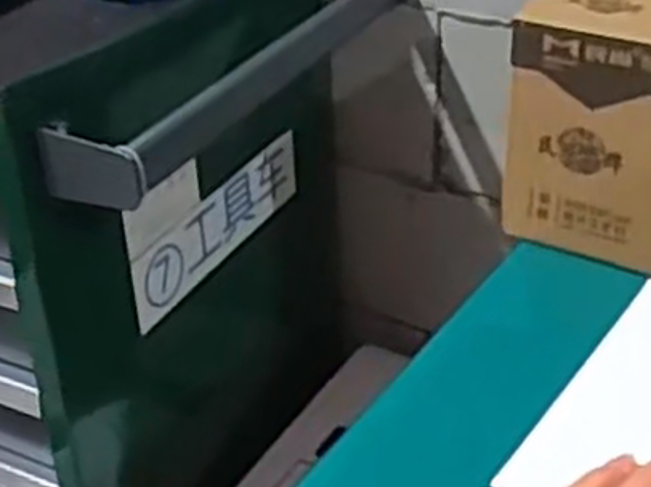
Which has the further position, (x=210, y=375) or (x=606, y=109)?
(x=210, y=375)

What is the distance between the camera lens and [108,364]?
1044mm

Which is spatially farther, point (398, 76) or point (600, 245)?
point (398, 76)

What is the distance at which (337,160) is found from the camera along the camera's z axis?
47.46 inches

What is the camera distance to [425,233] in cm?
123.2

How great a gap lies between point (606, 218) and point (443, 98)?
1.238 feet

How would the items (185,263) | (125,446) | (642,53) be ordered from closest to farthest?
(642,53)
(185,263)
(125,446)

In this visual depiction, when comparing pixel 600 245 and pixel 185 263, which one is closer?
pixel 600 245

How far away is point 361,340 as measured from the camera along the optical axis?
4.178 ft

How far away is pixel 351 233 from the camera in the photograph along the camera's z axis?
1240 mm

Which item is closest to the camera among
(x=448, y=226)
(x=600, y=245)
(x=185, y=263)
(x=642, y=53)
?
(x=642, y=53)

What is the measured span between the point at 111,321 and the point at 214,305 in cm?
13.9

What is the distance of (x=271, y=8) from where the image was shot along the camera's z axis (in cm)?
99.8

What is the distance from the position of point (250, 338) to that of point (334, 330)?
0.124m

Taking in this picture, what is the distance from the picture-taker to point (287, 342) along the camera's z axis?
1.222 m

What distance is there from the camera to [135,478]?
1091mm

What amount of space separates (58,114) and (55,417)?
24.8 centimetres

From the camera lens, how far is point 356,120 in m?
1.170

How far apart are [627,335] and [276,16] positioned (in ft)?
1.892

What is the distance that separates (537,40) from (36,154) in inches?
13.66

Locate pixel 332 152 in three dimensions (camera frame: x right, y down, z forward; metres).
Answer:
(0.008, -0.101, 1.201)

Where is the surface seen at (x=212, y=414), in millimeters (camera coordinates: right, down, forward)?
(-121, 182, 1158)

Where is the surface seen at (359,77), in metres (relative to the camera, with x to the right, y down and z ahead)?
(0.036, -0.174, 1.132)
